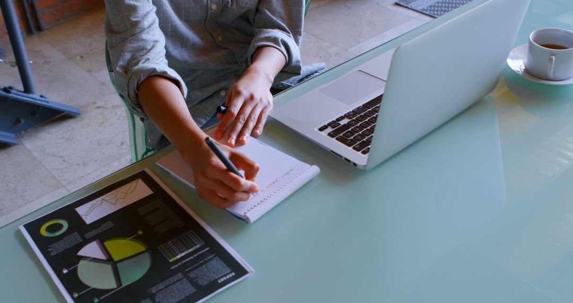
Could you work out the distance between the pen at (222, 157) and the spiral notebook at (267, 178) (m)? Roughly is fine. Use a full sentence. A string stretched from the pen at (222, 157) to the spiral notebook at (267, 178) would measure 0.08 m.
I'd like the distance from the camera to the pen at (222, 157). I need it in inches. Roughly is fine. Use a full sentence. From the viewpoint of this photo, the pen at (222, 157) is 42 in away.
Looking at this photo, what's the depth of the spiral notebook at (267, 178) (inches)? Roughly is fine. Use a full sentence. Relative to the camera, the spiral notebook at (267, 178) sits at a depth of 43 in.
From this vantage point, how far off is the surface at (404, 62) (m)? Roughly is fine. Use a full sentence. Seen from the camera, the surface at (404, 62) lies at a depth of 1.02 m.
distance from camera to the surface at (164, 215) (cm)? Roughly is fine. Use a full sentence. The surface at (164, 215) sits 106 cm from the camera.
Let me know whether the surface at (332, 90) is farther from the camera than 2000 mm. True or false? False
